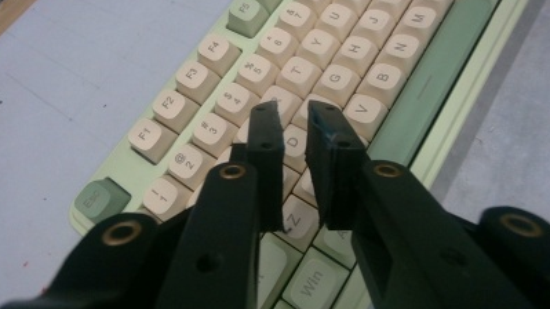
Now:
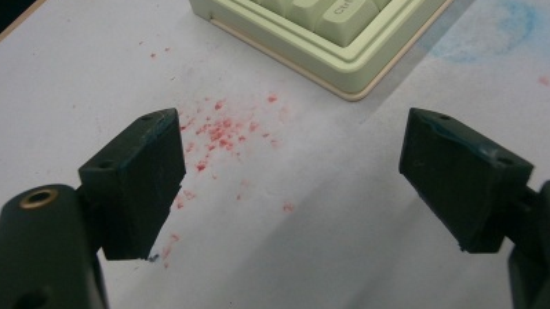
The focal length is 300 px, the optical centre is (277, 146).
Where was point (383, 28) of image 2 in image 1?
out of view
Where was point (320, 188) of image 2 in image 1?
out of view
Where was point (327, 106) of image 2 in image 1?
out of view
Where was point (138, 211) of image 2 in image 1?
on the gripper
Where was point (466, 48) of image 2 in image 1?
out of view
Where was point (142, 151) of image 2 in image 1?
on the gripper
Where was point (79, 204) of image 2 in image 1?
on the gripper
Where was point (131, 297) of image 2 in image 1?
out of view
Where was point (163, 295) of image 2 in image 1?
out of view
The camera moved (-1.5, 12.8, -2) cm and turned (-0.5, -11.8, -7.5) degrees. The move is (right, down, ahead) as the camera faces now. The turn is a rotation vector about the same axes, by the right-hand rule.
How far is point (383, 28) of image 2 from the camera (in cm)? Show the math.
In image 1: out of view, so can't triangulate
Depth ≈ 12.3 cm
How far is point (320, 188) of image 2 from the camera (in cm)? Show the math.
In image 1: out of view, so can't triangulate
Depth ≈ 12.5 cm
